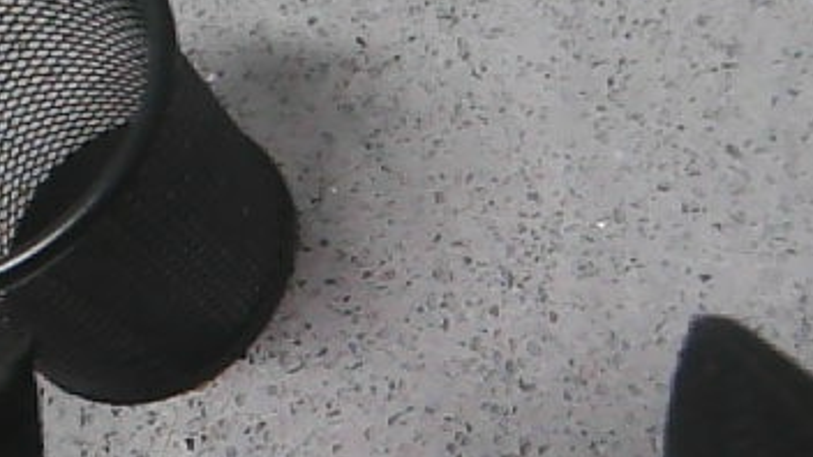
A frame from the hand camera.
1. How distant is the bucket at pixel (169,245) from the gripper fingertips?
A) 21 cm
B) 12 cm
B) 12 cm
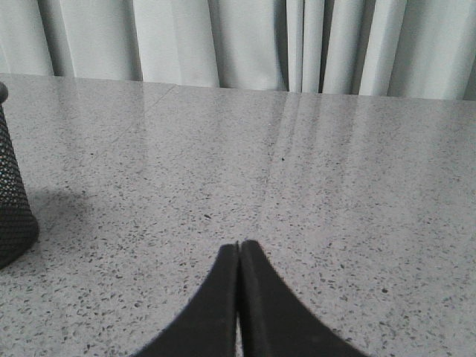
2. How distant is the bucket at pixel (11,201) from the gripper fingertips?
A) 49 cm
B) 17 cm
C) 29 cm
B) 17 cm
